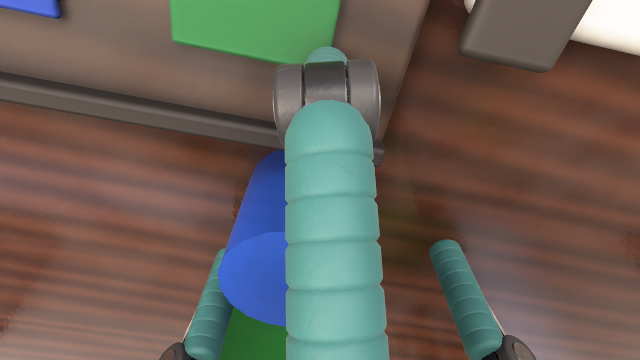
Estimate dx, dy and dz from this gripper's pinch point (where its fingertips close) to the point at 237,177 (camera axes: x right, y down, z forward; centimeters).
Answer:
(-4.2, -1.1, 0.6)

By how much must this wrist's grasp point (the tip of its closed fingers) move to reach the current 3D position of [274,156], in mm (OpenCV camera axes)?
(-24, -20, -5)

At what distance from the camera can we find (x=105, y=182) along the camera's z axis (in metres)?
0.14

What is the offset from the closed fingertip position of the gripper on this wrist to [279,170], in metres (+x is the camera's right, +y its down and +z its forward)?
(-0.021, -0.014, -0.017)

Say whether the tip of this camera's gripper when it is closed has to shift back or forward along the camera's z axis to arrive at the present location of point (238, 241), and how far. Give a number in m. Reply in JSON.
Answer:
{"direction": "back", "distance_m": 0.040}

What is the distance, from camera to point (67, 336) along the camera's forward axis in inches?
8.46

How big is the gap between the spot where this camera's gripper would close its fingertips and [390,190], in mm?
28

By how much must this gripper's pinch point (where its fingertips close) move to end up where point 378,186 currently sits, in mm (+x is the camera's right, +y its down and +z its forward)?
(20, -7, 8)

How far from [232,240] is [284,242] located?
1.8cm

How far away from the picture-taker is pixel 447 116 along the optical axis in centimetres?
12.1

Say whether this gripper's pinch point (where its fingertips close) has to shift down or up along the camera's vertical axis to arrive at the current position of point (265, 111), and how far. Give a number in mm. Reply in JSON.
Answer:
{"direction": "up", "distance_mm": 34}

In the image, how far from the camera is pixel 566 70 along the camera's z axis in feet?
0.36

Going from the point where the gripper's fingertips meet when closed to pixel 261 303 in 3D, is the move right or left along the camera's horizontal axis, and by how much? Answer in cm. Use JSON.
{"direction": "left", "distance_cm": 2.6}

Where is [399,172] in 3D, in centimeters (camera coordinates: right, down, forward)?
(3.4, -0.3, 13.6)

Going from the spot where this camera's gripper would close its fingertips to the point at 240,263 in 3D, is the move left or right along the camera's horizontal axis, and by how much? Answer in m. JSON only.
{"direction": "left", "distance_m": 0.030}

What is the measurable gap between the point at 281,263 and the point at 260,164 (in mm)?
49

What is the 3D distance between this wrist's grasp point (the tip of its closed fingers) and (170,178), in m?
0.07

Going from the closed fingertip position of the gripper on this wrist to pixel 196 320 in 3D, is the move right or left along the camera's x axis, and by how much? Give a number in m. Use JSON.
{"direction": "left", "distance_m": 0.052}

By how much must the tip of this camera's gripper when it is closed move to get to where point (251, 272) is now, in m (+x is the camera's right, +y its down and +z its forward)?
(-0.027, 0.018, -0.034)

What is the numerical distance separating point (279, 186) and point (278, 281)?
3.1 centimetres
